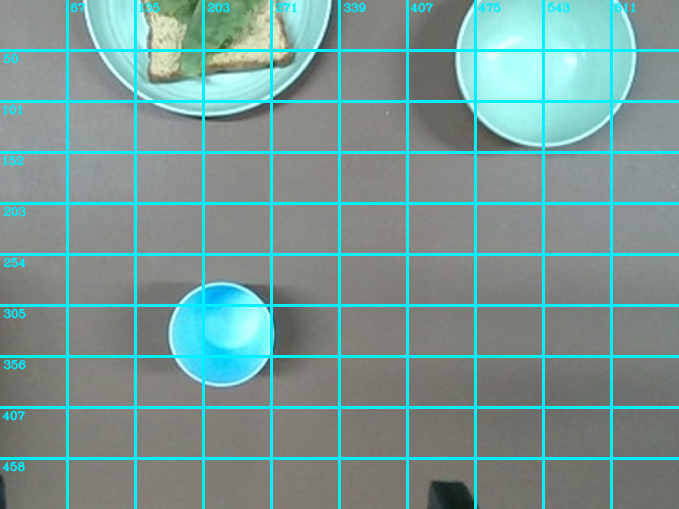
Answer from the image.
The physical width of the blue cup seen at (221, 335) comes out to 83 mm.
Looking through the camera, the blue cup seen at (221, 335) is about 591 mm away.
